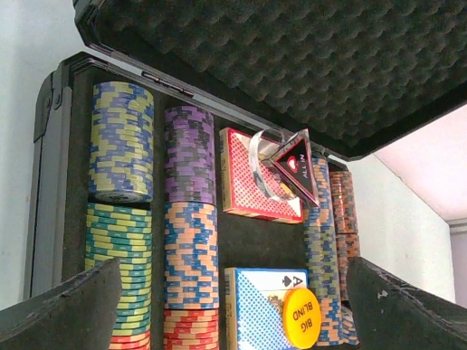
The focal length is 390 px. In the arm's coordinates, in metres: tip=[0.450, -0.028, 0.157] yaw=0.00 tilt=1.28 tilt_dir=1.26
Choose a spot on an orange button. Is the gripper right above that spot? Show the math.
Orange button: pixel (301, 318)
Spot straight below the gripper: (70, 292)
Offset right in the image ≈ 0.164 m
Offset up in the image ≈ -0.015 m
Image right, in the arm's axes = (cos(yaw), sin(yaw)) = (cos(0.00), sin(0.00)) = (1.000, 0.000)
Image up, in the arm's axes = (-sin(yaw), cos(yaw)) = (0.000, 1.000)
Move = offset right * image right + offset up * image up = 0.164 * (1.000, 0.000) + (-0.015) * (0.000, 1.000) = (0.164, -0.015) m
Target = tip + move = (0.450, -0.028) + (0.164, -0.015) = (0.614, -0.043) m
Length of the move = sqrt(0.164^2 + (-0.015)^2) = 0.165 m
Lined up (within 0.02 m)? 0.165 >= 0.02, so no
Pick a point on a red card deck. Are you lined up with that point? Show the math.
Red card deck: pixel (249, 181)
Spot straight below the gripper: (70, 292)
Offset right in the image ≈ 0.105 m
Offset up in the image ≈ 0.088 m
Image right, in the arm's axes = (cos(yaw), sin(yaw)) = (cos(0.00), sin(0.00)) = (1.000, 0.000)
Image up, in the arm's axes = (-sin(yaw), cos(yaw)) = (0.000, 1.000)
Move = offset right * image right + offset up * image up = 0.105 * (1.000, 0.000) + 0.088 * (0.000, 1.000) = (0.105, 0.088) m
Target = tip + move = (0.450, -0.028) + (0.105, 0.088) = (0.555, 0.060) m
Length of the move = sqrt(0.105^2 + 0.088^2) = 0.137 m
Lined up (within 0.02 m)? 0.137 >= 0.02, so no
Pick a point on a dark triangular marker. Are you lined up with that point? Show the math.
Dark triangular marker: pixel (297, 165)
Spot straight below the gripper: (70, 292)
Offset right in the image ≈ 0.146 m
Offset up in the image ≈ 0.109 m
Image right, in the arm's axes = (cos(yaw), sin(yaw)) = (cos(0.00), sin(0.00)) = (1.000, 0.000)
Image up, in the arm's axes = (-sin(yaw), cos(yaw)) = (0.000, 1.000)
Move = offset right * image right + offset up * image up = 0.146 * (1.000, 0.000) + 0.109 * (0.000, 1.000) = (0.146, 0.109) m
Target = tip + move = (0.450, -0.028) + (0.146, 0.109) = (0.596, 0.081) m
Length of the move = sqrt(0.146^2 + 0.109^2) = 0.182 m
Lined up (within 0.02 m)? 0.182 >= 0.02, so no
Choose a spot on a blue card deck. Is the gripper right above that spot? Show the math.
Blue card deck: pixel (255, 316)
Spot straight below the gripper: (70, 292)
Offset right in the image ≈ 0.111 m
Offset up in the image ≈ -0.015 m
Image right, in the arm's axes = (cos(yaw), sin(yaw)) = (cos(0.00), sin(0.00)) = (1.000, 0.000)
Image up, in the arm's axes = (-sin(yaw), cos(yaw)) = (0.000, 1.000)
Move = offset right * image right + offset up * image up = 0.111 * (1.000, 0.000) + (-0.015) * (0.000, 1.000) = (0.111, -0.015) m
Target = tip + move = (0.450, -0.028) + (0.111, -0.015) = (0.561, -0.043) m
Length of the move = sqrt(0.111^2 + (-0.015)^2) = 0.112 m
Lined up (within 0.02 m)? 0.112 >= 0.02, so no
